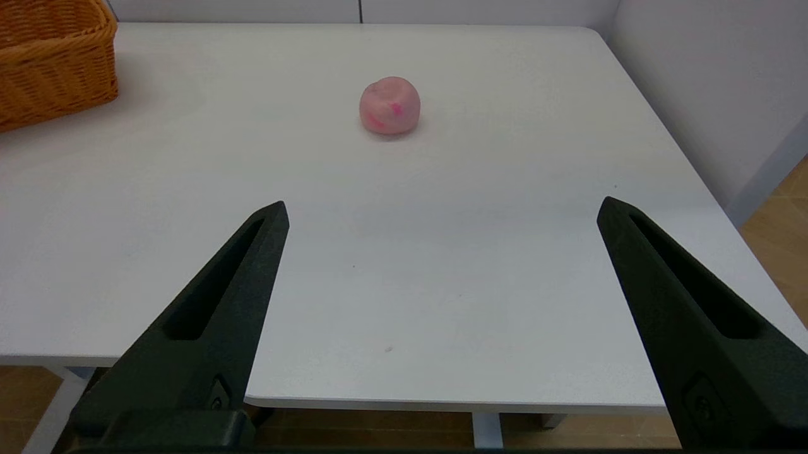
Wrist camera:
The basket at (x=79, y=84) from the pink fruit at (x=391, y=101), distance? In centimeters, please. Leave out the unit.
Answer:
33.6
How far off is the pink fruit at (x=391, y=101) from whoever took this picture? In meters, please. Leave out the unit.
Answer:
0.391
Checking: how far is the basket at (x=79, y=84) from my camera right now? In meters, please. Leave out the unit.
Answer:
0.429
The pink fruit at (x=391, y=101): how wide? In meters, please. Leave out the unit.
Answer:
0.059
